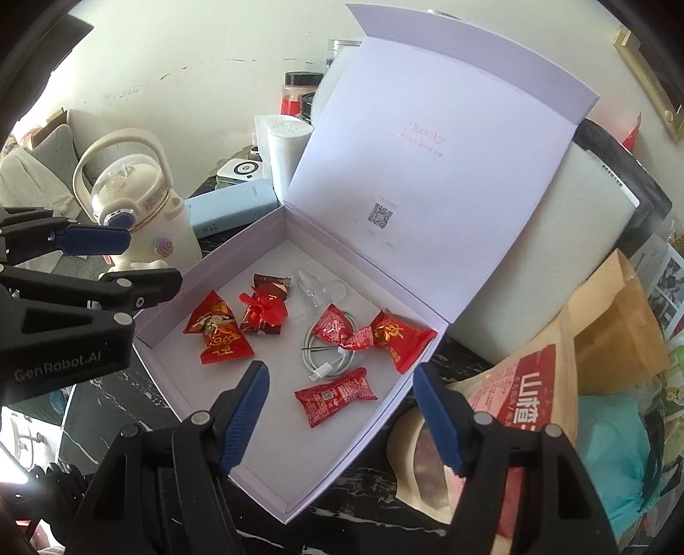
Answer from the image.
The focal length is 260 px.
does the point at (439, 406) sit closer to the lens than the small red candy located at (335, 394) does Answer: yes
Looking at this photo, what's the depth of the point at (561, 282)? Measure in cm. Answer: 17.6
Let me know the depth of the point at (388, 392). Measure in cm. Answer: 23.6
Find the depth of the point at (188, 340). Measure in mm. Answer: 238
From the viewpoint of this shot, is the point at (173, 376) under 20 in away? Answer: yes
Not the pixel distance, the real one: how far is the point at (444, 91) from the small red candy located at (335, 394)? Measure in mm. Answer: 286
